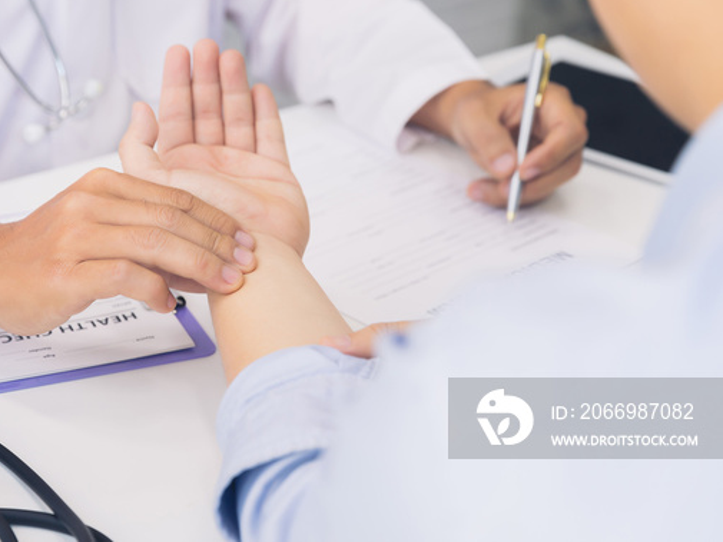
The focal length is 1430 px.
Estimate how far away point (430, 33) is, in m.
1.048
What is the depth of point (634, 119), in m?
1.029
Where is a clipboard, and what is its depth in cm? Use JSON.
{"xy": [40, 379], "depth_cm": 74.4}
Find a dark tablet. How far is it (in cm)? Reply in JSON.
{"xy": [622, 117], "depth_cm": 102.9}
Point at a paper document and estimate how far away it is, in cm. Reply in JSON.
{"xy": [411, 228], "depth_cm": 87.3}
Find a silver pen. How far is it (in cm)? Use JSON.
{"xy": [529, 117], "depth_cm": 91.8}
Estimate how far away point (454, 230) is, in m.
0.873
